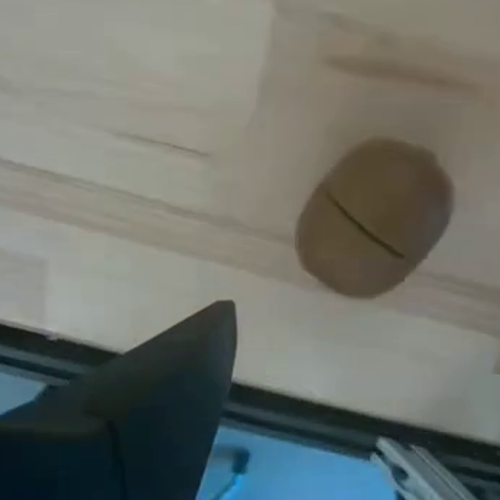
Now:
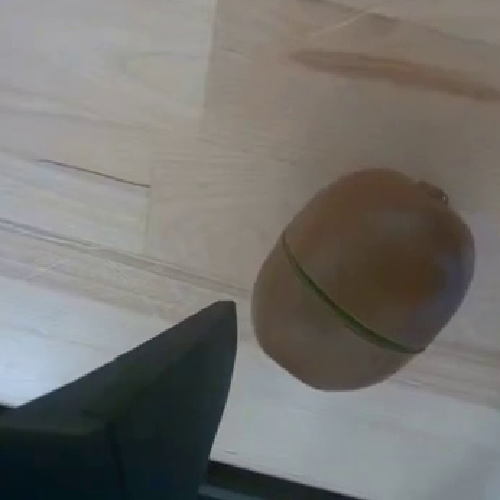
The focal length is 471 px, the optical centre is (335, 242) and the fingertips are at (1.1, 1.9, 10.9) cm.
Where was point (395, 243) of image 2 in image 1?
[403, 183]
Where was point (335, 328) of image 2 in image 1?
[363, 243]
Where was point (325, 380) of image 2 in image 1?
[353, 289]
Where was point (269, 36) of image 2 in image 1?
[310, 46]
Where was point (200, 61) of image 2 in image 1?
[257, 64]
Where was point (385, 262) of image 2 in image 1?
[397, 196]
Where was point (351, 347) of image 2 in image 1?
[373, 255]
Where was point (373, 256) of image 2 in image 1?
[390, 192]
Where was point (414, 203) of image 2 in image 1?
[414, 157]
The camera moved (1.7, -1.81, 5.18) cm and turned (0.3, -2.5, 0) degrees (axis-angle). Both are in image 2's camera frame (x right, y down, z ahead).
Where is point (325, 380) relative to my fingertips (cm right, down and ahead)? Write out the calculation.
Match in image 1: (353, 289)
Lens distortion: small
With the camera's turn undone = (353, 289) rotated by (-0.3, 2.5, 0) degrees = (374, 292)
Disparity in y = 292 - 380 = -88 px
Pixels from centre = 292 - 242 = 50 px
Depth = (focal length * move down - pixels from centre * move ahead) / disparity = (471 * (-1.81) - 50 * 5.18) / (-88) = (-852.51 - 259) / (-88) = -1111.51 / (-88) = 12.6 cm
Right of the camera = (x - centre x) * depth / focal length = (325 - 335) * 12.6 / 471 = -0.3 cm
Down from the camera = (y - centre y) * depth / focal length = (380 - 242) * 12.6 / 471 = 3.7 cm
From the fingertips = (right, down, depth) - fingertips = (-0.3, 3.7, 12.6) - (1.1, 1.9, 10.9) = (-1.4, 1.8, 1.7) cm
If I closed now, would that point be between the fingertips? no
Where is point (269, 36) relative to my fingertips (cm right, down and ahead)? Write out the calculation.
Match in image 1: (310, 46)
Lens distortion: small
With the camera's turn undone = (310, 46) rotated by (-0.3, 2.5, 0) degrees = (331, 49)
Disparity in x = 331 - 269 = 62 px
Pixels from centre = 331 - 335 = -4 px
Depth = (focal length * move right - pixels from centre * move ahead) / disparity = (471 * 1.7 - (-4) * 5.18) / 62 = (800.7 - (-20.72)) / 62 = 821.42 / 62 = 13.2 cm
Right of the camera = (x - centre x) * depth / focal length = (269 - 335) * 13.2 / 471 = -1.8 cm
Down from the camera = (y - centre y) * depth / focal length = (36 - 242) * 13.2 / 471 = -5.8 cm
From the fingertips = (right, down, depth) - fingertips = (-1.8, -5.8, 13.2) - (1.1, 1.9, 10.9) = (-2.9, -7.7, 2.3) cm
If I closed now, would that point be between the fingertips? no
